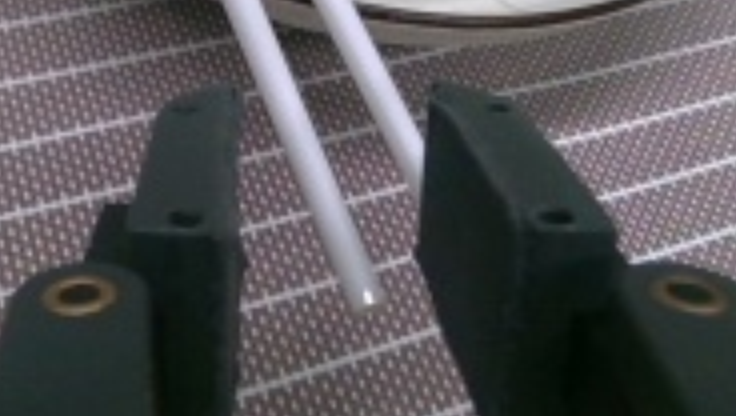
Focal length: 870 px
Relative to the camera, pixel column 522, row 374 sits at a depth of 3.3 in.
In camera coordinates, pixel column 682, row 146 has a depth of 7.1 in.
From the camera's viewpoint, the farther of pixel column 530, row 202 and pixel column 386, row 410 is pixel column 386, row 410.
